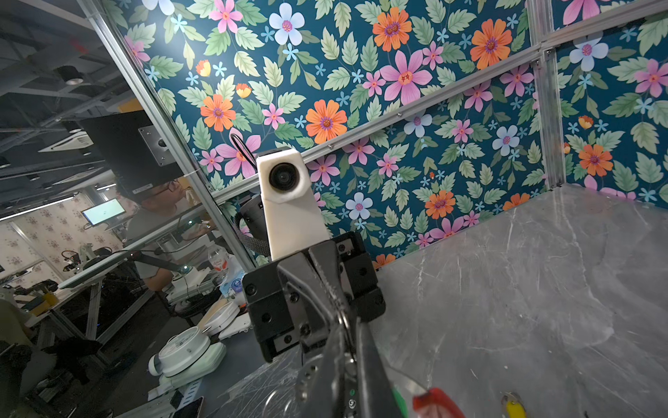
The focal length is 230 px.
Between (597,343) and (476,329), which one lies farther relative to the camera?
(476,329)

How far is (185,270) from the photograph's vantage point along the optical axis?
3.752 ft

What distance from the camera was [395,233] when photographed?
2.629ft

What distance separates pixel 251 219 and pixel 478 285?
0.525 metres

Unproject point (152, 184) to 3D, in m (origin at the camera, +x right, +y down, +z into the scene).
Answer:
(-0.596, -0.047, 0.705)

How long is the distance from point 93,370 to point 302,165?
11.764 ft

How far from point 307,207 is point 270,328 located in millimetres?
90

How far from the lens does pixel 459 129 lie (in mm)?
724

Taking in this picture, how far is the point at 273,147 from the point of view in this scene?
677mm

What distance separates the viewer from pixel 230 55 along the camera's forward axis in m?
0.602

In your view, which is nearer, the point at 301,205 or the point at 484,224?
the point at 301,205

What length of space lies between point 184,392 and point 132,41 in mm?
834

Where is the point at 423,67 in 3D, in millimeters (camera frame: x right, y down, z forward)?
(206, -352, 661)

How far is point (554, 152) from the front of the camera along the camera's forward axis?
0.745 meters

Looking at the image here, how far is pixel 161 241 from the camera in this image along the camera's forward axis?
2.381ft

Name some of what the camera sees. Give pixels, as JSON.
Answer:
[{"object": "red sleeve", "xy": [434, 401]}]

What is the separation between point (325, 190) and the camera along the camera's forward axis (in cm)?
73.6
